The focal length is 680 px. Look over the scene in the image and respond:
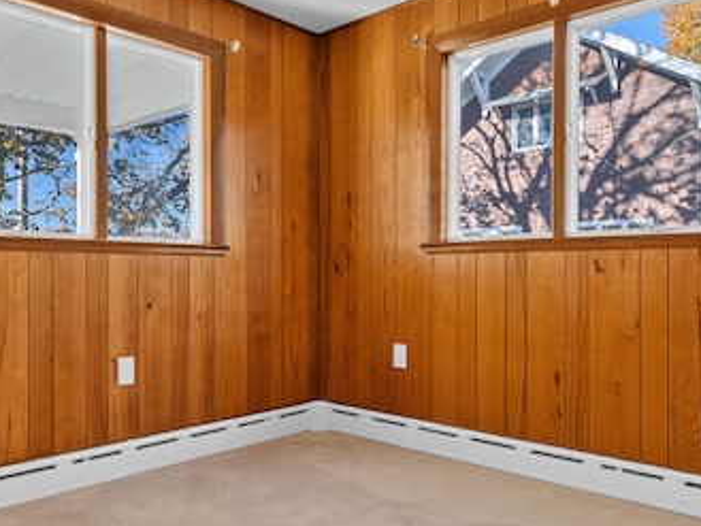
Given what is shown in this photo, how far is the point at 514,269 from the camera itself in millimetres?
3088

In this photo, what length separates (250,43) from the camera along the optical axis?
3.50 metres

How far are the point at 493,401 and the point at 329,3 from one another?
210 centimetres

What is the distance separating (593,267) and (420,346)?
0.94m

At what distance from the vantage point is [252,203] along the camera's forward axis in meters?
3.51

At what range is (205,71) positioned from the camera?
10.8 ft

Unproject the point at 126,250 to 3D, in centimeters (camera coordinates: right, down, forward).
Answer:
(-98, -6, 290)

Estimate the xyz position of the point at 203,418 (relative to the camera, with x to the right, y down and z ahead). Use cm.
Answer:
(-72, 75, 323)

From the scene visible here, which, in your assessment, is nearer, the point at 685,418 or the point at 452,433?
the point at 685,418

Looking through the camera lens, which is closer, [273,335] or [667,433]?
[667,433]

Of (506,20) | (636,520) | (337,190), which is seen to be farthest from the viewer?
(337,190)

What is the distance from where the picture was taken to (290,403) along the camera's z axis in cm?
370

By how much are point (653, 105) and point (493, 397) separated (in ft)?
4.54

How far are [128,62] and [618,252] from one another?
230 centimetres

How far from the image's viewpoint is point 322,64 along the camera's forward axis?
3877 millimetres

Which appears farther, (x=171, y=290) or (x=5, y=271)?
(x=171, y=290)

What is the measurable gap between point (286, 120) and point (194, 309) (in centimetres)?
117

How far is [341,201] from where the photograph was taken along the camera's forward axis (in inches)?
149

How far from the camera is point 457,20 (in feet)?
10.8

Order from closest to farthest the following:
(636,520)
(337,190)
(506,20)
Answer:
(636,520) → (506,20) → (337,190)

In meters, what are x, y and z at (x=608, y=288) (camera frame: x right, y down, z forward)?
(1.02, 0.10, 2.81)

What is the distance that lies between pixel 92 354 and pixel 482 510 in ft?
5.47

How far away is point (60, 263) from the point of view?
105 inches
